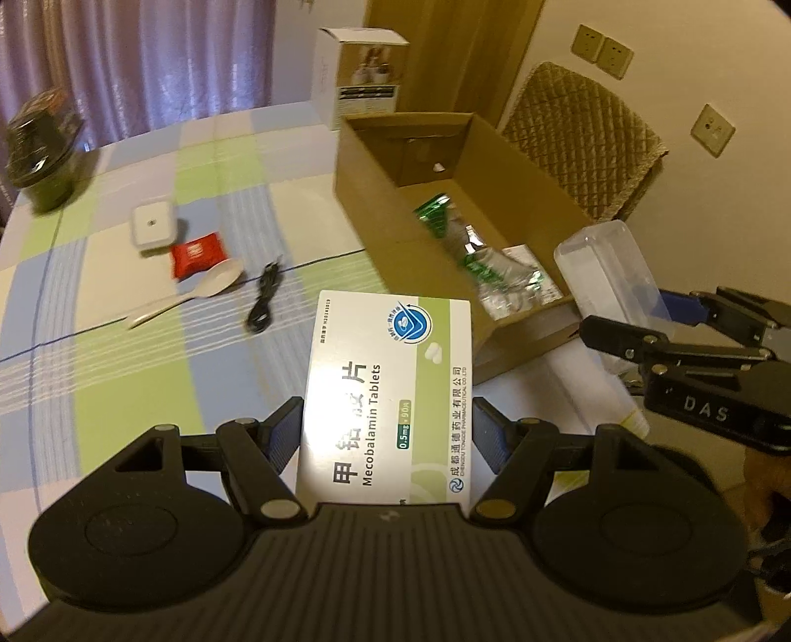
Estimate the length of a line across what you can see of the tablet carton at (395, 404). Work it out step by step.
Actual span ≈ 6.7 cm
Edge pixels: (304, 401), (471, 407)
Span in the image = sqrt((471 - 304)^2 + (407 - 401)^2) = 167 px
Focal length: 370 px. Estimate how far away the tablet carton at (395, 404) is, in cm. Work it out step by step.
Depth = focal length * actual span / span in the image = 370 * 6.7 / 167 = 14.8 cm
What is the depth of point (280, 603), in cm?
3.8
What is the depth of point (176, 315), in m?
0.360
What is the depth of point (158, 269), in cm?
38.8
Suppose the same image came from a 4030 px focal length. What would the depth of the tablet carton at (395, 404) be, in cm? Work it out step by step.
Depth = focal length * actual span / span in the image = 4030 * 6.7 / 167 = 161.7 cm
